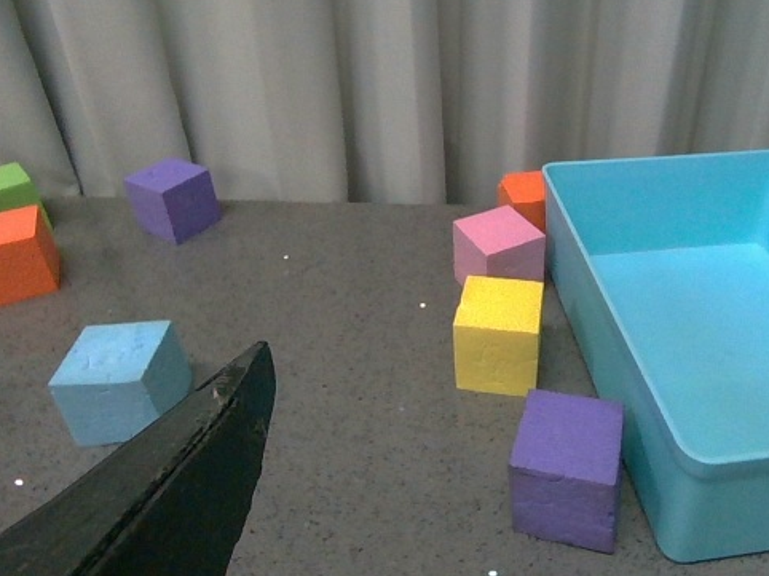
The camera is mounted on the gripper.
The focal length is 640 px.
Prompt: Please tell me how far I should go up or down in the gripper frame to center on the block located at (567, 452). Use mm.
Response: 216 down

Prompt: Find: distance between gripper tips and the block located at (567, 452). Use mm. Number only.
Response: 273

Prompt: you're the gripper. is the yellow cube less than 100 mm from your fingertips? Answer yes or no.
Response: no

